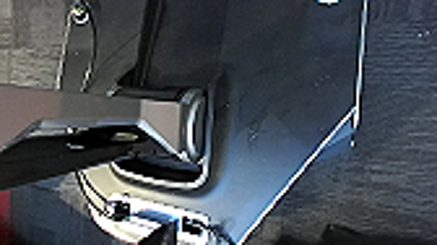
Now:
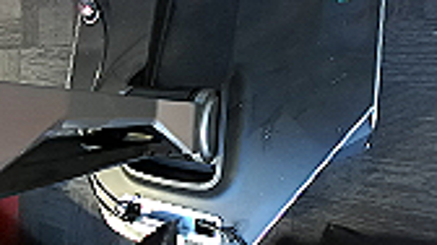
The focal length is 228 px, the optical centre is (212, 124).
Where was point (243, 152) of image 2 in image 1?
[230, 151]
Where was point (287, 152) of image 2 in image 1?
[273, 151]
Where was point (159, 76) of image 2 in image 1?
[149, 77]
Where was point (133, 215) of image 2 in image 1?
[123, 214]
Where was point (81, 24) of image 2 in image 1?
[71, 24]
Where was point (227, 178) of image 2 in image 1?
[214, 177]
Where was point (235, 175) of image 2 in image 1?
[222, 175]
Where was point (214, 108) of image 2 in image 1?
[201, 108]
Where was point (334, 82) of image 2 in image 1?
[318, 82]
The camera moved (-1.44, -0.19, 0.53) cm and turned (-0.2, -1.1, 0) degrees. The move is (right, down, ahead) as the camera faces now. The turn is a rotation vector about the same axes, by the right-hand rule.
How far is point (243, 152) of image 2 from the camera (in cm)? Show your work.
In image 1: (230, 151)
Lens distortion: small
Without the rotation = (230, 151) rotated by (0.2, 1.1, 0) degrees = (234, 150)
Parallax in x = 234 - 243 = -9 px, too small to triangulate
Depth by eye ≈ 40.1 cm
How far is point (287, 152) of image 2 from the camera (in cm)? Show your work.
In image 1: (273, 151)
Lens distortion: small
Without the rotation = (273, 151) rotated by (0.2, 1.1, 0) degrees = (278, 150)
Parallax in x = 278 - 287 = -9 px, too small to triangulate
Depth by eye ≈ 37.9 cm
